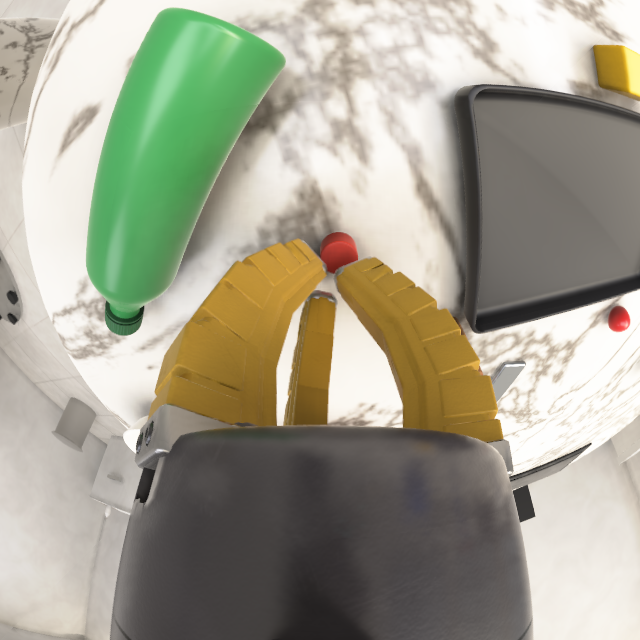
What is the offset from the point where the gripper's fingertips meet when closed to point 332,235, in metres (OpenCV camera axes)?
(0.003, -0.027, 0.009)

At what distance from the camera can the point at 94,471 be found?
8.110 ft

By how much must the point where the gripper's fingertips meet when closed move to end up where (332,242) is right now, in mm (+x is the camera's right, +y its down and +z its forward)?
(3, -21, 2)

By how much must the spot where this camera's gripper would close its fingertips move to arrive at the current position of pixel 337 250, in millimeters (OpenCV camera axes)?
(6, -18, 5)

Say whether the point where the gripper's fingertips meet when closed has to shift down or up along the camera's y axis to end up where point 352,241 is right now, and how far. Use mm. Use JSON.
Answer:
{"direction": "up", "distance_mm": 24}

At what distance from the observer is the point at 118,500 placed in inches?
72.72

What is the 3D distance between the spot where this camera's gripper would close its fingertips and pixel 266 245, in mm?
45

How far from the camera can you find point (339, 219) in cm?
14.1

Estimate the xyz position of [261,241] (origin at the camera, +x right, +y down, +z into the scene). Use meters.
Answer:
(-0.033, -0.044, 0.150)

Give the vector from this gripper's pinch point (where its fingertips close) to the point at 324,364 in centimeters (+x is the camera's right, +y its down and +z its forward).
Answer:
(-0.1, 3.7, -1.6)

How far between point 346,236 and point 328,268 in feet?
0.065

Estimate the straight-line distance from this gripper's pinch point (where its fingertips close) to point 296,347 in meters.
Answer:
0.034

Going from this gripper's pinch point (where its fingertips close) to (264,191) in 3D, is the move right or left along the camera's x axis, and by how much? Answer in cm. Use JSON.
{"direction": "left", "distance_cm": 3.2}

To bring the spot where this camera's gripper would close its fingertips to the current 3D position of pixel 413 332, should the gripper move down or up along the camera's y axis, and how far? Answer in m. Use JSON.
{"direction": "down", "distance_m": 0.022}

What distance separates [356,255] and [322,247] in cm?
1.8

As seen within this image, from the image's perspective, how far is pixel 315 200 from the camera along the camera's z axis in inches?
5.29

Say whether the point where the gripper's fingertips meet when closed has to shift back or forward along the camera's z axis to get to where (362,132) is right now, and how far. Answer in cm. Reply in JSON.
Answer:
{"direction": "back", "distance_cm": 2.4}

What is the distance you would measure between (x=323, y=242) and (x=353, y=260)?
0.019 metres

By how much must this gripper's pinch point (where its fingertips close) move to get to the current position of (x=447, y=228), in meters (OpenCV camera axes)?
(0.069, -0.034, 0.006)

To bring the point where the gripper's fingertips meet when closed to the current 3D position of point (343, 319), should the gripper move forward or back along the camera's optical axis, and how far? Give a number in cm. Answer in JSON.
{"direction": "forward", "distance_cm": 5.2}
